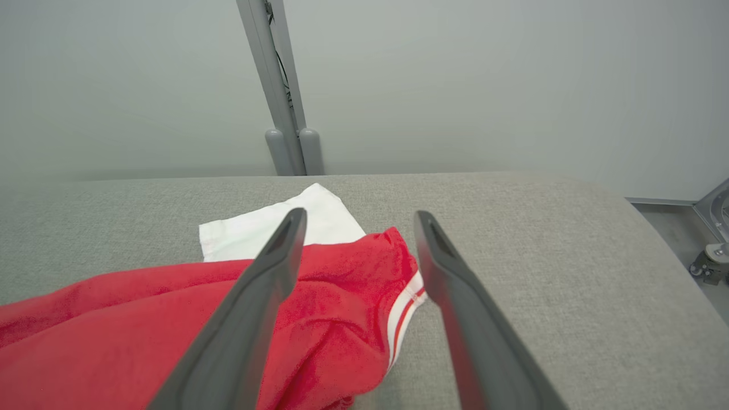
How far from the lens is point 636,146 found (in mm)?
538

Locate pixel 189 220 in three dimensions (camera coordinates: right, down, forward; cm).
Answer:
(-16.9, 1.9, 26.9)

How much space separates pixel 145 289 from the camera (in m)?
0.190

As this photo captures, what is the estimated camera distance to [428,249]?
0.087 meters

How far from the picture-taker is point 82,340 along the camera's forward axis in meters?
0.151

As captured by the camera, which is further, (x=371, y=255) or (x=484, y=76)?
(x=484, y=76)

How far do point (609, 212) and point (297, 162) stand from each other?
1.747 ft

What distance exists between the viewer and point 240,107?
51.4 centimetres

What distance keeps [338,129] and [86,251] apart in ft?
1.360

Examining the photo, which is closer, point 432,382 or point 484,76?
point 432,382

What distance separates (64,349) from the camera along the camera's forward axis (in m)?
0.147

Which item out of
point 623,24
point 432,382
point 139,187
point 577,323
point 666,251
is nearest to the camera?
point 432,382

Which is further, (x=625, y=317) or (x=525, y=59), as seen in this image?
(x=525, y=59)

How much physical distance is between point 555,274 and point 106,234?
0.404 meters

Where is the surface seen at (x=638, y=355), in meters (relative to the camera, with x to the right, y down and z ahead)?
(0.195, 0.110, 0.185)

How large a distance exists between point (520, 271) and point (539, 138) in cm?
43.0

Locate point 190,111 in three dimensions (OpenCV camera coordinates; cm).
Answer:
(-32.6, -16.9, 52.0)

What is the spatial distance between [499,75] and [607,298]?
37.8 cm

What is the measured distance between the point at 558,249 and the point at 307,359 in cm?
22.6

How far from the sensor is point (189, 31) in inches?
16.35

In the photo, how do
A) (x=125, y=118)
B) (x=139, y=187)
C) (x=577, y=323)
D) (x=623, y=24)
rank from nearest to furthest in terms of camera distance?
(x=577, y=323), (x=139, y=187), (x=623, y=24), (x=125, y=118)

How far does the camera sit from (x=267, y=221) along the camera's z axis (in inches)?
10.26

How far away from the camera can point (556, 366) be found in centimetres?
18.1
